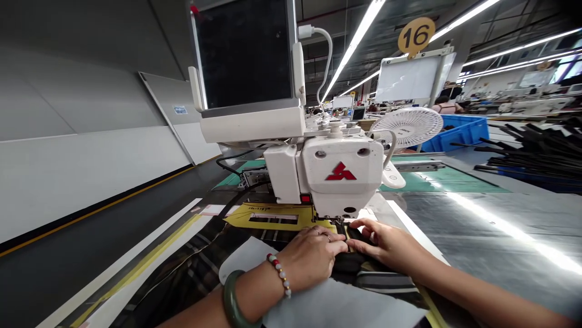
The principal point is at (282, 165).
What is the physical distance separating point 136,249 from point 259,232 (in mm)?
284

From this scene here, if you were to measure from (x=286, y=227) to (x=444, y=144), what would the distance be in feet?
4.569

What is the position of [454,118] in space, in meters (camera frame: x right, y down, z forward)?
(1.309, -0.470, 1.100)

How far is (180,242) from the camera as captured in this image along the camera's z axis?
1.065 feet

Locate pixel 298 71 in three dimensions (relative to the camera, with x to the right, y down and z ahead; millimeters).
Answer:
(20, -150, 174)

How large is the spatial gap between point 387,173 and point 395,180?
0.017 meters

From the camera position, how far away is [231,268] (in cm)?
24.3

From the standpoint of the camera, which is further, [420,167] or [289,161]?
[420,167]

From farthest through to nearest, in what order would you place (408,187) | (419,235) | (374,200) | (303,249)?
(408,187), (374,200), (419,235), (303,249)

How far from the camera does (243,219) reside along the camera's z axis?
37.3cm

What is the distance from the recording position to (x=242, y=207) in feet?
1.366

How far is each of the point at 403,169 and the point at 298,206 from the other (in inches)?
16.04

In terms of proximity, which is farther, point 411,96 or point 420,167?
point 411,96

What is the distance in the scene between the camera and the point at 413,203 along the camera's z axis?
14.45 inches

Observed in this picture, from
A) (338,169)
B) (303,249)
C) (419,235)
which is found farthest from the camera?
(419,235)

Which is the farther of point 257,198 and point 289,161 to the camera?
point 257,198

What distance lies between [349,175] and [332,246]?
147 millimetres

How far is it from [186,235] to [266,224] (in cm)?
19.4

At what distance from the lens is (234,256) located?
10.19 inches

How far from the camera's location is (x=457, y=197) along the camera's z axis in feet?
1.247

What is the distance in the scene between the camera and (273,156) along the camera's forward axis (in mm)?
203

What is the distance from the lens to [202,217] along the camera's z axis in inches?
15.72

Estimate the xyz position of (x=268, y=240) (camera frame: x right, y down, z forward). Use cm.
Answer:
(-2.9, 21.0, 30.3)
